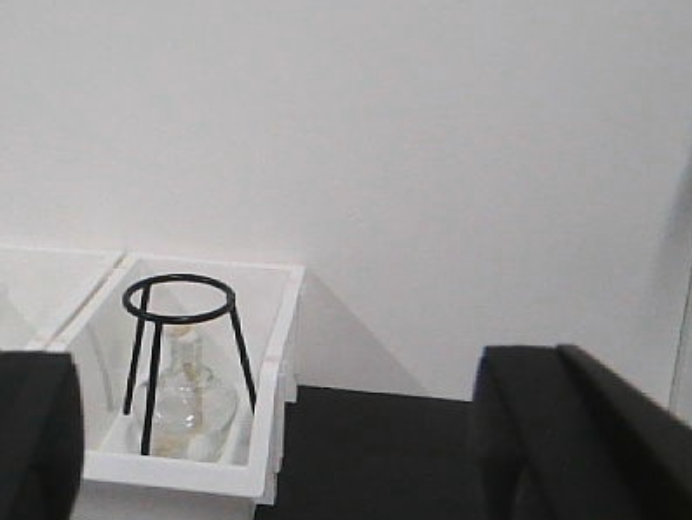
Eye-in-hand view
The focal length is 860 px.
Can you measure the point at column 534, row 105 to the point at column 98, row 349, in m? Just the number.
0.385
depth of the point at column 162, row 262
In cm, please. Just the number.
73.7
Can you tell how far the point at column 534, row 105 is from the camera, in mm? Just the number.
686
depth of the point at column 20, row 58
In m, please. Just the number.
0.687
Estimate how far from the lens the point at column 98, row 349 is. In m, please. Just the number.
0.637
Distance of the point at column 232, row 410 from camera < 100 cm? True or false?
True
